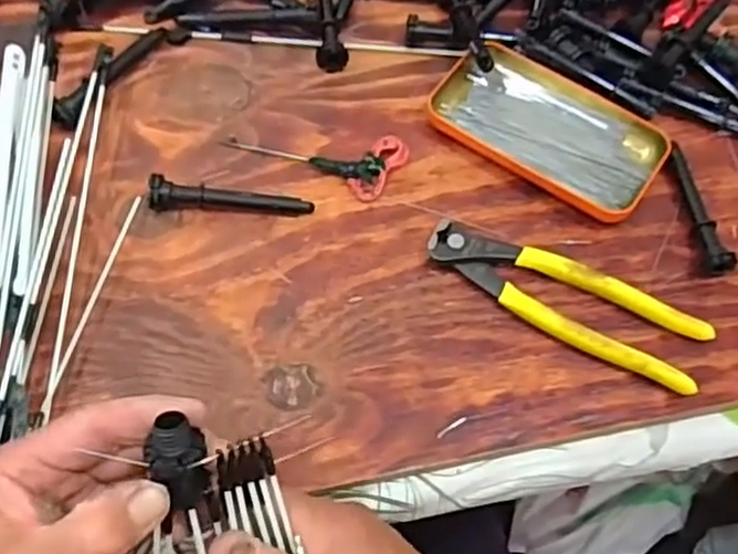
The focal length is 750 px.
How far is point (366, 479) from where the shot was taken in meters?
0.387

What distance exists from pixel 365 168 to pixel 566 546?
0.635 m

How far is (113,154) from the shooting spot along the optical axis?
1.569 ft

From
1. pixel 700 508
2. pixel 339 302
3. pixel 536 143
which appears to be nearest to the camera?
pixel 339 302

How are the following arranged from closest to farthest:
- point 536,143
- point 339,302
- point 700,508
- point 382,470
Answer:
1. point 382,470
2. point 339,302
3. point 536,143
4. point 700,508

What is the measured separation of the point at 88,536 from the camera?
0.874 feet

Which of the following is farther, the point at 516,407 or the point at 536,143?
the point at 536,143

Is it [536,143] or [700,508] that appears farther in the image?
[700,508]

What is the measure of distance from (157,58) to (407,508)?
335 mm

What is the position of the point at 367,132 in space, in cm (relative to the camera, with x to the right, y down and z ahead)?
(-0.1, -9.3, 49.3)

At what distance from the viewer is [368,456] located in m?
0.392

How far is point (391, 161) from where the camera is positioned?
1.551ft

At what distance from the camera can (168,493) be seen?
289 mm

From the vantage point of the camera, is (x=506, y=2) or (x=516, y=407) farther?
(x=506, y=2)

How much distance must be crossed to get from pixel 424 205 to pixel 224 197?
12.2 cm

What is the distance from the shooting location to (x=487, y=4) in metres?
0.530

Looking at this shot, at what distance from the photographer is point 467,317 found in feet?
1.415

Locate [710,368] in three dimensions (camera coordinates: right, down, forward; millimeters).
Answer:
(194, 52, 420)

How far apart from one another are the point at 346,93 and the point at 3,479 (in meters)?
0.319

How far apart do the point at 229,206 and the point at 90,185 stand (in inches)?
3.25

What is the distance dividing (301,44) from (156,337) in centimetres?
22.8

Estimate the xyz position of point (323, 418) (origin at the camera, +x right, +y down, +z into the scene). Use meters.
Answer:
(-0.024, 0.076, 0.400)

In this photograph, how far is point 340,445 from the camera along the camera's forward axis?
39.4 centimetres
